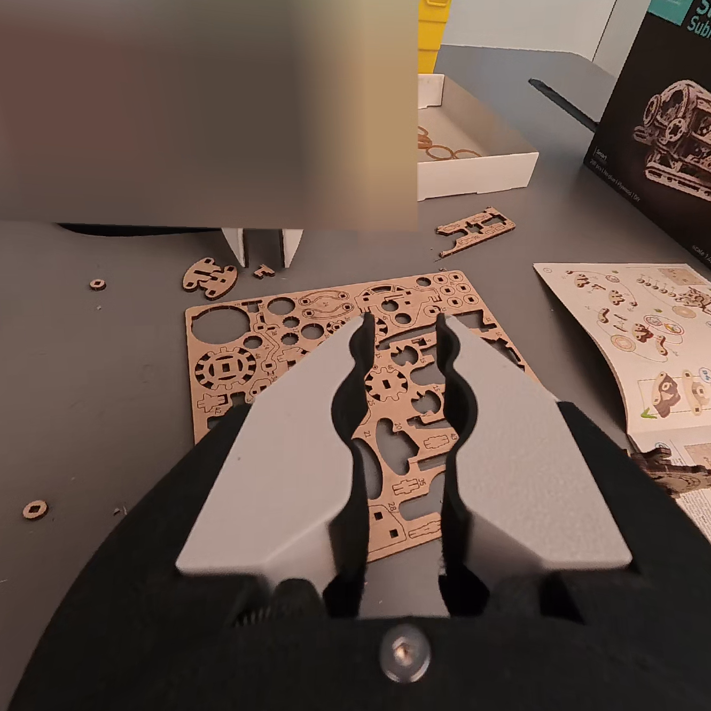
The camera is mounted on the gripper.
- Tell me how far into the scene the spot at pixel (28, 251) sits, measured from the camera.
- I'd estimate 30 centimetres.
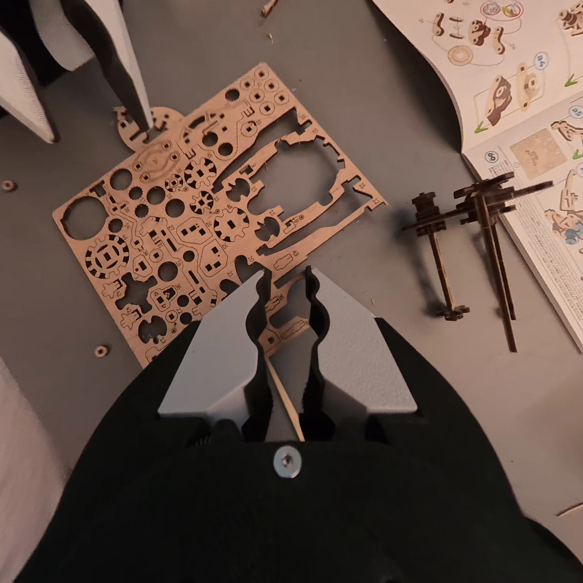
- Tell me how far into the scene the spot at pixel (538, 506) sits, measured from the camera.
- I'd estimate 15 centimetres.
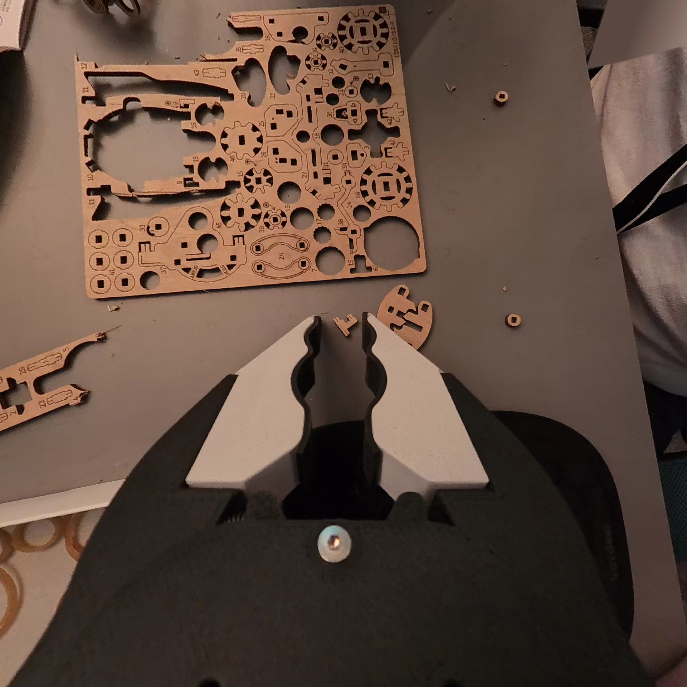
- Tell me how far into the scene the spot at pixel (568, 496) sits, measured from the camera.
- I'd estimate 14 centimetres.
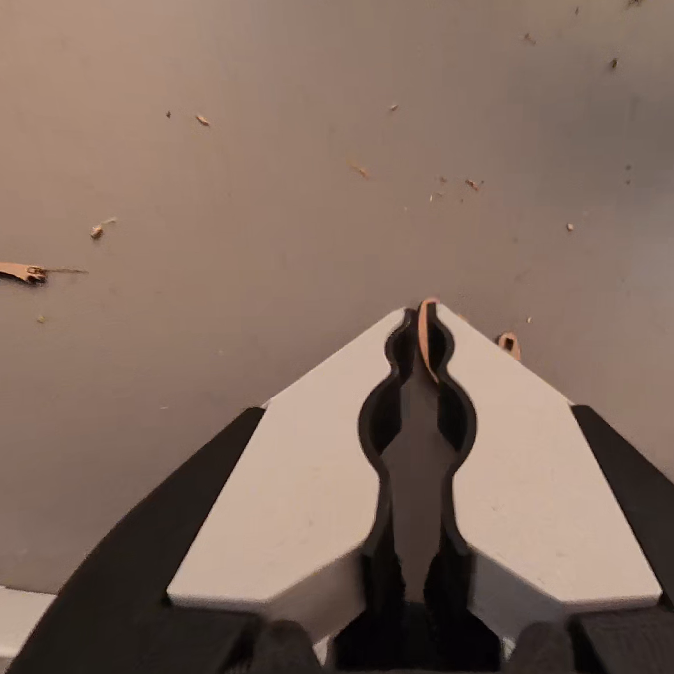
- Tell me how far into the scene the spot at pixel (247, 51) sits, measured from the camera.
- I'd estimate 17 centimetres.
